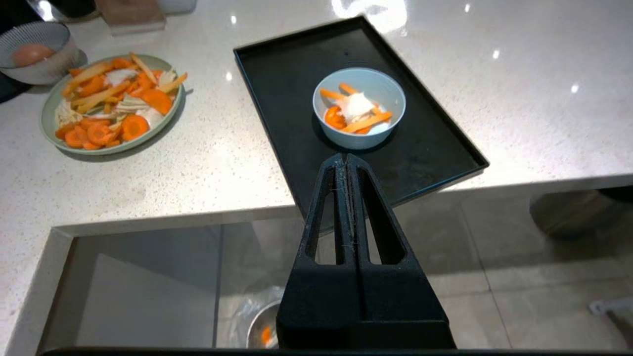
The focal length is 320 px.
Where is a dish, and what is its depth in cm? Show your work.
Location: (73, 111)
Edge pixels: (41, 129), (182, 81)
Apparent span = √((182 - 41)² + (129 - 81)²) = 149 px
Real span ≈ 20.1 cm
Distance from the camera = focal length × real span / apparent span = 320 × 20.1 / 149 = 43.2 cm
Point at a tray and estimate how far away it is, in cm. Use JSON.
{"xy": [427, 156], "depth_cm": 43.7}
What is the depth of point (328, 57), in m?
0.544
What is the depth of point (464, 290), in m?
1.143
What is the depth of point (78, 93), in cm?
46.8
